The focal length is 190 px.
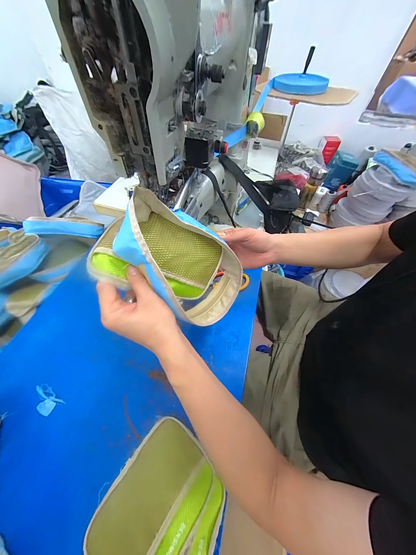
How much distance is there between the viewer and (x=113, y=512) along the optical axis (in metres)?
0.273

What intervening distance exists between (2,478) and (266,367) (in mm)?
537

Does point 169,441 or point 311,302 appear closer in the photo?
point 169,441

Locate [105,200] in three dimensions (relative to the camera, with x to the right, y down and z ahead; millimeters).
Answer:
(-333, -247, 602)

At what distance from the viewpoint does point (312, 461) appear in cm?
39.1

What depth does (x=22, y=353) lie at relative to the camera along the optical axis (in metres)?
0.441

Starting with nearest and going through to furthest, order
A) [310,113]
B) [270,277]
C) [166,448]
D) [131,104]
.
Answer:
[131,104] → [166,448] → [270,277] → [310,113]

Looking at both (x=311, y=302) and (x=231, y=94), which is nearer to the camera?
(x=231, y=94)

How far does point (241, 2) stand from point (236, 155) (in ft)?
0.683

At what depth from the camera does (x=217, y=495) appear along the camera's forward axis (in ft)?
0.951

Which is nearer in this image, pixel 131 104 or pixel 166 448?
pixel 131 104

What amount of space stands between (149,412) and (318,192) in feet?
4.011

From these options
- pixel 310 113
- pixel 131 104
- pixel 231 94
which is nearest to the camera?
pixel 131 104

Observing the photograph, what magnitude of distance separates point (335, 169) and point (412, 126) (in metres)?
0.473

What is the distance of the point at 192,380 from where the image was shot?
240 mm

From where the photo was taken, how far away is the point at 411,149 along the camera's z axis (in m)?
0.794

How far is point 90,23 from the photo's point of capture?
0.470ft

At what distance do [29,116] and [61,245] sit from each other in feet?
3.858

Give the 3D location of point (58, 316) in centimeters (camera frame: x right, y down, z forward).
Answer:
(-40.5, 10.5, 50.4)

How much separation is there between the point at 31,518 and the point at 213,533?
292 mm

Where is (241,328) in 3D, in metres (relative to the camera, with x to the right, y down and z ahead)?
(0.085, 0.128, 0.470)

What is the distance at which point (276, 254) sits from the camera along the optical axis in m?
0.379

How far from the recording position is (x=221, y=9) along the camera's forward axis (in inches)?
9.44
